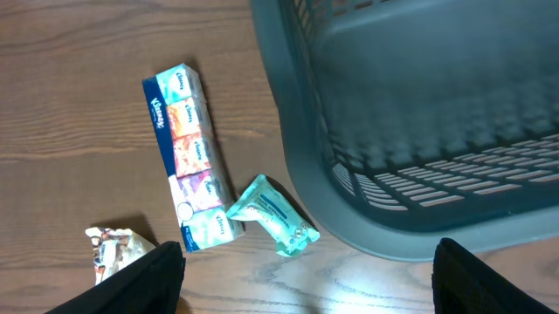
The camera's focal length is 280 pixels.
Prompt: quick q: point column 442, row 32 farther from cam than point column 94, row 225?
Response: No.

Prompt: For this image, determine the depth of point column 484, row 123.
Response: About 37.9 cm.

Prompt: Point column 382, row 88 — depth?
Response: About 39.7 cm.

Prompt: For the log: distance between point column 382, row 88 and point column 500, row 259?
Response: About 29.6 cm.

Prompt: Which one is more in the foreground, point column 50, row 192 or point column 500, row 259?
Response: Point column 500, row 259.

